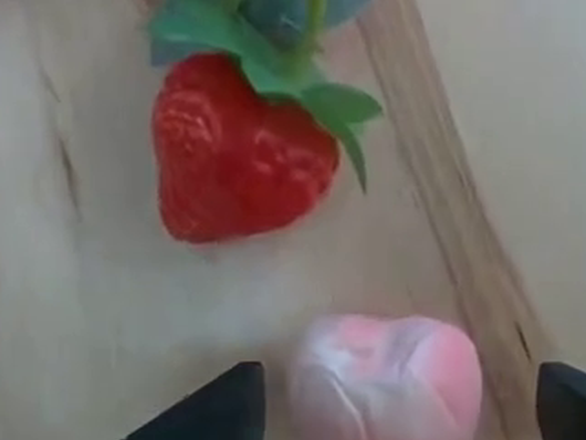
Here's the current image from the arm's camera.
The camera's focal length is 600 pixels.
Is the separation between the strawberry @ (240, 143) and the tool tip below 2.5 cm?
no
